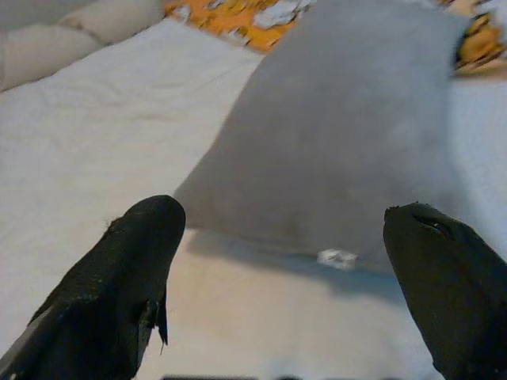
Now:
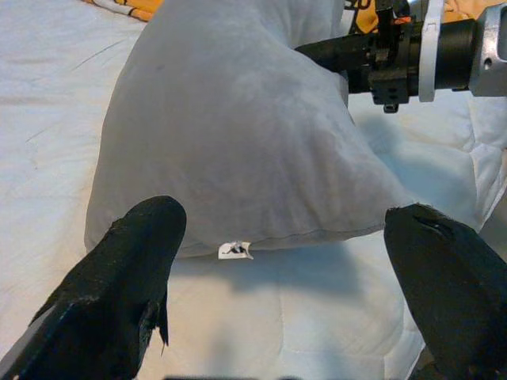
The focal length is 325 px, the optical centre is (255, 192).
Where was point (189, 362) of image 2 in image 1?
[210, 336]
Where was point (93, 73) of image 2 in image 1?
[206, 96]
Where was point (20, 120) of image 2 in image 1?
[150, 131]
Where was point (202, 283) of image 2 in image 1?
[237, 279]
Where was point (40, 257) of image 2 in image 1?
hidden
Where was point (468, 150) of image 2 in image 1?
out of view
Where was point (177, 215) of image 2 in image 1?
on the gripper
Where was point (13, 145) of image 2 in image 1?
[141, 149]
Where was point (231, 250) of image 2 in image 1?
moved
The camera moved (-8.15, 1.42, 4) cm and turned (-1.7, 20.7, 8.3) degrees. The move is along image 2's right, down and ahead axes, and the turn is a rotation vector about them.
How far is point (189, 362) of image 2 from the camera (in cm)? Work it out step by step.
Same point in image 1: (210, 336)
Lens distortion: small
Without the rotation = (210, 336) rotated by (1.7, -20.7, -8.3) degrees = (104, 355)
Parallax in x = 104 - 189 = -85 px
Pixels from centre = 104 - 255 = -151 px
Depth = (focal length * move right - pixels from centre * move ahead) / parallax = (325 * (-8.15) - (-151) * 4) / (-85) = (-2648.75 - (-604)) / (-85) = -2044.75 / (-85) = 24.1 cm
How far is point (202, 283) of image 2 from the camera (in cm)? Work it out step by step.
Same point in image 1: (237, 279)
Lens distortion: small
Without the rotation = (237, 279) rotated by (1.7, -20.7, -8.3) degrees = (126, 286)
Parallax in x = 126 - 202 = -76 px
Pixels from centre = 126 - 255 = -129 px
Depth = (focal length * move right - pixels from centre * move ahead) / parallax = (325 * (-8.15) - (-129) * 4) / (-76) = (-2648.75 - (-516)) / (-76) = -2132.75 / (-76) = 28.1 cm
